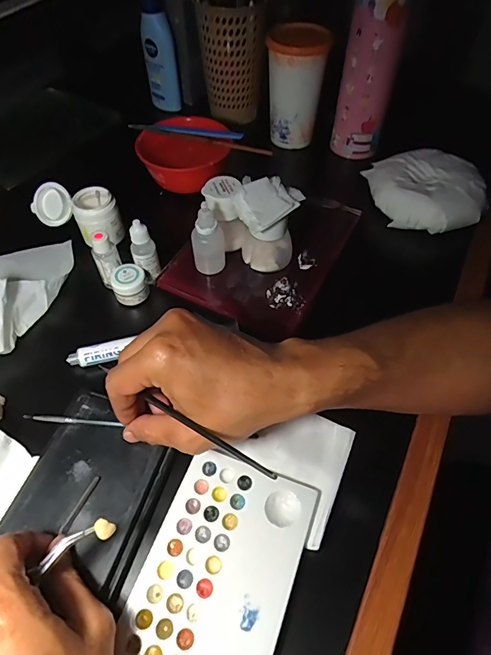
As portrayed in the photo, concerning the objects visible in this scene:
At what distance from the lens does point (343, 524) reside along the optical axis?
30.0 cm

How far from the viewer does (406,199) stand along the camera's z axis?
1.503 ft

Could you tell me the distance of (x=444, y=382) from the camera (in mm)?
300

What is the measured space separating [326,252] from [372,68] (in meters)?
0.20

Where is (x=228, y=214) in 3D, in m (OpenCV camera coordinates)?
(-0.016, -0.108, 0.407)

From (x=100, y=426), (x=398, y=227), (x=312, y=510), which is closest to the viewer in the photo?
(x=312, y=510)

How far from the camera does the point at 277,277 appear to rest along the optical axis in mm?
422

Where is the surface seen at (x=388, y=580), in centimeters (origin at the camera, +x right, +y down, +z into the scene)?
(9.2, 16.3, 27.7)

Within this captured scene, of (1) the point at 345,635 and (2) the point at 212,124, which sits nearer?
(1) the point at 345,635

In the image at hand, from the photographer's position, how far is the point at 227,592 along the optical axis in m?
0.27

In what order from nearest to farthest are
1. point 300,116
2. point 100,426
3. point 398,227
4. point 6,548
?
point 6,548, point 100,426, point 398,227, point 300,116

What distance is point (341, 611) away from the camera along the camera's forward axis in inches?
10.59

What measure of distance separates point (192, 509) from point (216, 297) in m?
0.19

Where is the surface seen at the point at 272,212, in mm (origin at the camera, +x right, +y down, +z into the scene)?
(24, -103, 383)

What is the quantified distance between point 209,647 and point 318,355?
18.5cm

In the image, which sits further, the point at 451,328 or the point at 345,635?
the point at 451,328

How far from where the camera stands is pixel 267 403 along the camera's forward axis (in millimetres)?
266

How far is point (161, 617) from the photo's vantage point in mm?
260

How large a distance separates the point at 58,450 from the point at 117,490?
2.28 inches

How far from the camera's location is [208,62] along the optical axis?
54.9cm

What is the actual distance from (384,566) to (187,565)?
0.13 m

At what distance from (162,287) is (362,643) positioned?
0.32 meters

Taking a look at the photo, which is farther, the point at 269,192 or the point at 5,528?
the point at 269,192
